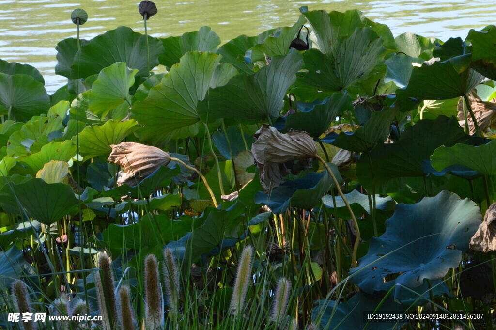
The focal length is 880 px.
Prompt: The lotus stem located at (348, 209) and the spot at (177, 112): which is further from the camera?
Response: spot at (177, 112)

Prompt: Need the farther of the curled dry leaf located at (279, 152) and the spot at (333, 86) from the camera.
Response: spot at (333, 86)

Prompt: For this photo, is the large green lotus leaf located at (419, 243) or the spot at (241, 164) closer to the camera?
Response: large green lotus leaf located at (419, 243)

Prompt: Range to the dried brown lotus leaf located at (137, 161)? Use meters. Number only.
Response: 3.12

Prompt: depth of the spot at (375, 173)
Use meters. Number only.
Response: 3.11

